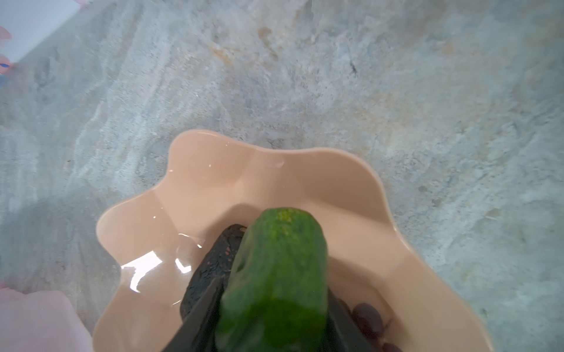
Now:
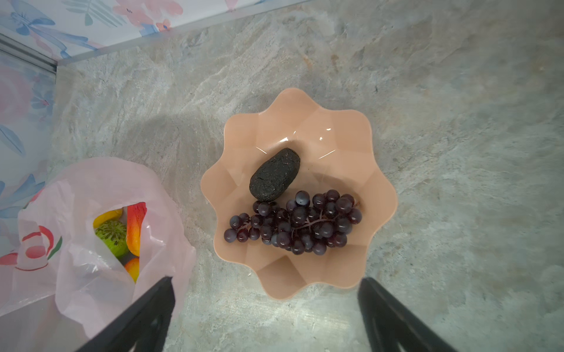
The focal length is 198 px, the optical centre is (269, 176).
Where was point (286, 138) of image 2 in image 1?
[225, 204]
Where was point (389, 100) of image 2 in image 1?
[383, 82]
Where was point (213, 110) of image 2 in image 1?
[108, 179]
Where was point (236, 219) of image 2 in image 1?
out of view
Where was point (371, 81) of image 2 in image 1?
[339, 55]
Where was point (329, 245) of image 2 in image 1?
out of view
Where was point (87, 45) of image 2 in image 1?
out of view
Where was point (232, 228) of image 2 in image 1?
out of view
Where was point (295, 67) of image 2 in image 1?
[205, 71]
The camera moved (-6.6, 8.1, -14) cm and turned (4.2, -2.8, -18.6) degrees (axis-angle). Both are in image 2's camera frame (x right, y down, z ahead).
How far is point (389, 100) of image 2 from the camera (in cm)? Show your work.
Match in image 1: (383, 82)
Lens distortion: small, but non-square pixels can throw off triangulation
Depth ≈ 29.3 cm
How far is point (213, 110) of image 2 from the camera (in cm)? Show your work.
Match in image 1: (108, 179)
Lens distortion: small
Corrected for the turn = (108, 179) rotated by (-4.2, 2.8, 18.6) degrees = (129, 145)
Disparity in x = 129 − 213 = -84 px
Pixels from centre = 129 − 269 = -140 px
Depth = (focal length × move right − pixels from centre × move ahead) ÷ disparity = (198 × (-6.6) − (-140) × (-14)) ÷ (-84) = (-1306.8 − 1960) ÷ (-84) = -3266.8 ÷ (-84) = 38.9 cm
